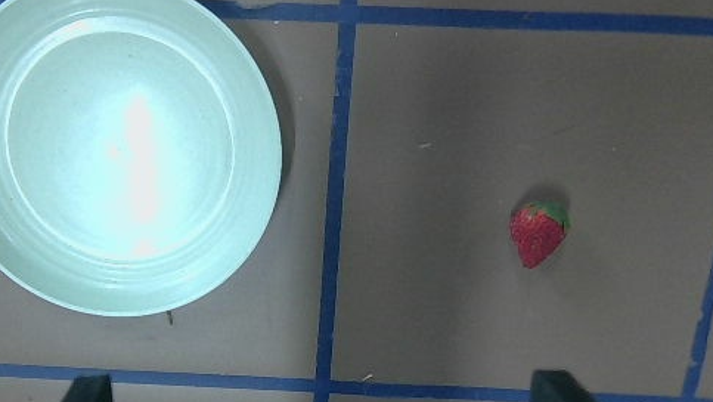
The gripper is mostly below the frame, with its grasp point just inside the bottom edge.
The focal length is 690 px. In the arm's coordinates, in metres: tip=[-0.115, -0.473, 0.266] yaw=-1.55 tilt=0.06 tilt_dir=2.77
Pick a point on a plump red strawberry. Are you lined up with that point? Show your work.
Plump red strawberry: pixel (542, 222)
Going straight down, the gripper lands at: (308, 169)
Offset right in the picture ≈ 0.133 m
Offset up in the picture ≈ -0.027 m
Picture right, in the arm's axes = (cos(yaw), sin(yaw)) = (cos(-1.55), sin(-1.55)) = (0.021, -1.000)
Picture up, in the arm's axes = (-sin(yaw), cos(yaw)) = (1.000, 0.021)
Move = offset right * picture right + offset up * picture up = 0.133 * (0.021, -1.000) + (-0.027) * (1.000, 0.021) = (-0.024, -0.134) m
Goal = tip + move = (-0.115, -0.473) + (-0.024, -0.134) = (-0.139, -0.607) m
Length of the move = sqrt((-0.024)^2 + (-0.134)^2) = 0.136 m
Lined up (within 0.02 m)? 0.136 >= 0.02, so no
